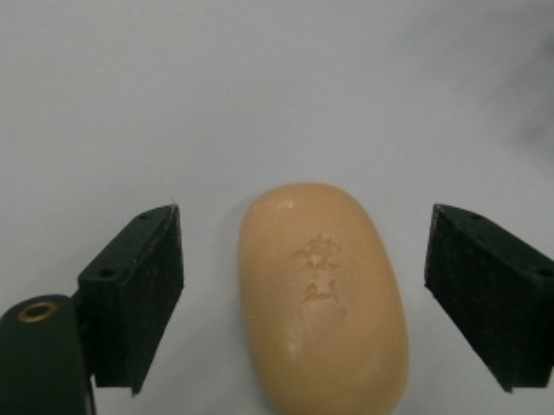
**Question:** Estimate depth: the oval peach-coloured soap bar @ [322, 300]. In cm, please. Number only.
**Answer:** 13.0

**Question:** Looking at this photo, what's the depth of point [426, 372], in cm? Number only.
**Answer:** 14.3

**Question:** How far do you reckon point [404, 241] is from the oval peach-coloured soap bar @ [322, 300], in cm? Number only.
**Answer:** 6.1

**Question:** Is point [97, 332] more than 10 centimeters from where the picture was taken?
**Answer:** no

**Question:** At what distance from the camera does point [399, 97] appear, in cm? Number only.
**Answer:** 21.8

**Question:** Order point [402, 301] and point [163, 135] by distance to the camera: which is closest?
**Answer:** point [402, 301]

